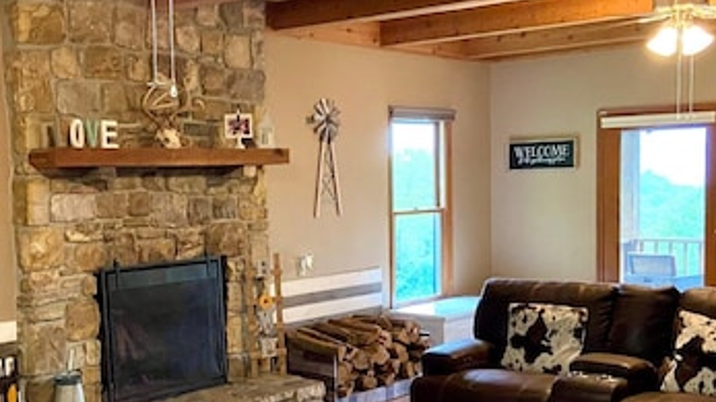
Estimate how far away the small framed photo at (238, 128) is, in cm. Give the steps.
Edges: (238, 110), (238, 147)
Physical span ≈ 22.9 cm
Span in the image = 147 - 110 = 37 px
Focal length ≈ 950 px
Distance from the camera = focal length · physical span / span in the image = 950 · 22.9 / 37 = 588.0 cm
